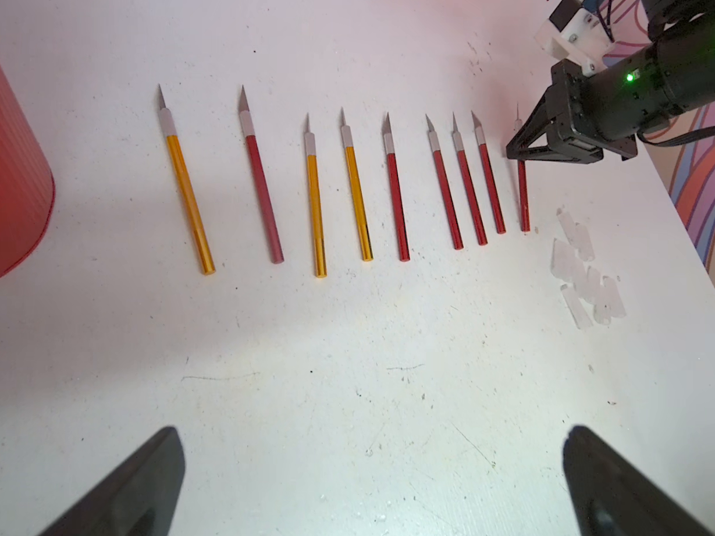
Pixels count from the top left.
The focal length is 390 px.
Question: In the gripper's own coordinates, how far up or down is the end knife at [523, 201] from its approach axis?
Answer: 7cm down

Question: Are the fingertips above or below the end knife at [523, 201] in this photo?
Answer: below

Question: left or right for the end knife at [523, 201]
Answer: right

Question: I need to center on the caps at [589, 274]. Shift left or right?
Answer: right

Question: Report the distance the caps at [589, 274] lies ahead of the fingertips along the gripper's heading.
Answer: 30cm

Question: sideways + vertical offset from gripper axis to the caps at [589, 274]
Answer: 24cm right, 14cm down

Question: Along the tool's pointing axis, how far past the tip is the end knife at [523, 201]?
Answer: 32cm

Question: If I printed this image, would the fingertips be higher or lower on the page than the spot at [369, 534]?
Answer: higher

